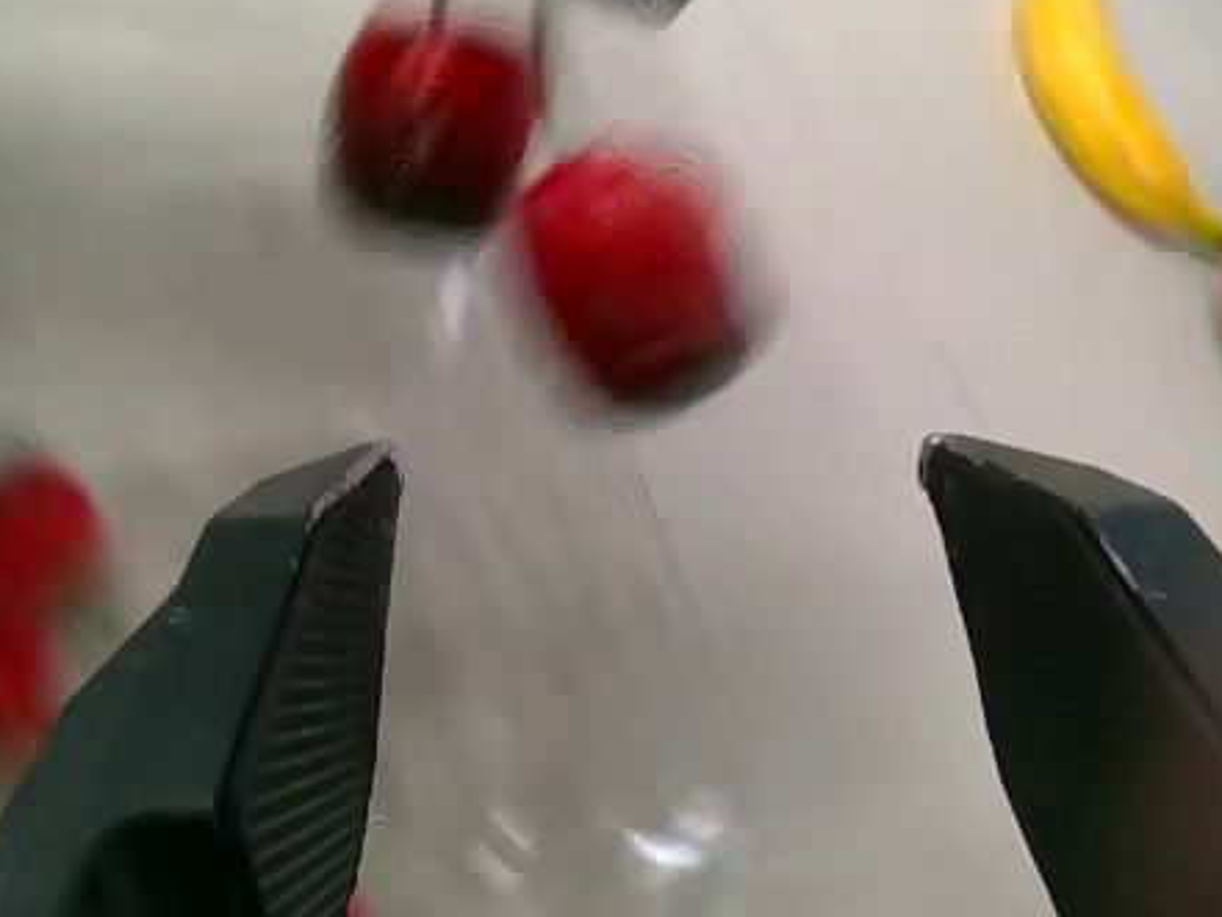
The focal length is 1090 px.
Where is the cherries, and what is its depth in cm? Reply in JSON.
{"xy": [630, 272], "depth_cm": 11.8}
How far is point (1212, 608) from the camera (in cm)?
6.5
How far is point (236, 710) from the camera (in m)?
0.06
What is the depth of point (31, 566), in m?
0.22
